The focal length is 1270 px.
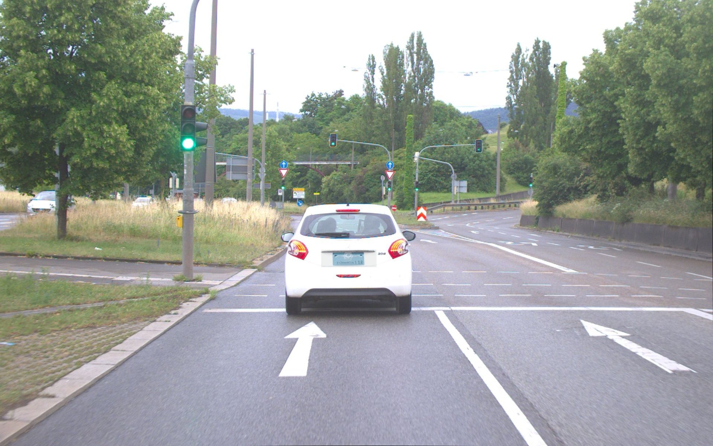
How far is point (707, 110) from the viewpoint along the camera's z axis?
39.9 meters

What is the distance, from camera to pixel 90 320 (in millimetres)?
14662

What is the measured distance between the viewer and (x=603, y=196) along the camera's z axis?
236 ft

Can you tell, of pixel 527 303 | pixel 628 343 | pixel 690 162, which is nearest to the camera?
pixel 628 343

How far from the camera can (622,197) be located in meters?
62.9

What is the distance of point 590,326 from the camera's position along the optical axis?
14798 mm

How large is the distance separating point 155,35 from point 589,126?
3239 centimetres

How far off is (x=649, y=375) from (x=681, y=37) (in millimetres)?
40151

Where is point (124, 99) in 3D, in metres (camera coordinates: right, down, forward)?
(-5.49, -2.82, 30.49)

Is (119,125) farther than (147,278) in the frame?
Yes

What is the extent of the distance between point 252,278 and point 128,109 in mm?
9124

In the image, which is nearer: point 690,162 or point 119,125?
point 119,125

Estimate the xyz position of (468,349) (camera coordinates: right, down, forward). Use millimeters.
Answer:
(1126, 1284, 12543)

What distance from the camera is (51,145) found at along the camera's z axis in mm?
31291

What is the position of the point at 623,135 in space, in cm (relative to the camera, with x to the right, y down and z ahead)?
(1252, -384, 5909)

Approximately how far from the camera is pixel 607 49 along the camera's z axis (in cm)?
6076

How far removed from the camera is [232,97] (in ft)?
166

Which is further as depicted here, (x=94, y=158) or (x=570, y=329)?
(x=94, y=158)

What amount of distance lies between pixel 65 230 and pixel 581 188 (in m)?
50.1

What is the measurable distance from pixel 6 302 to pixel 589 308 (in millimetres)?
7705

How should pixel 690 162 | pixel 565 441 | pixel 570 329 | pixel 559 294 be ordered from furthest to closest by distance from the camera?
pixel 690 162
pixel 559 294
pixel 570 329
pixel 565 441

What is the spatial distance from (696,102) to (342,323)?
28330 millimetres

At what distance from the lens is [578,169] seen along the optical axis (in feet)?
256
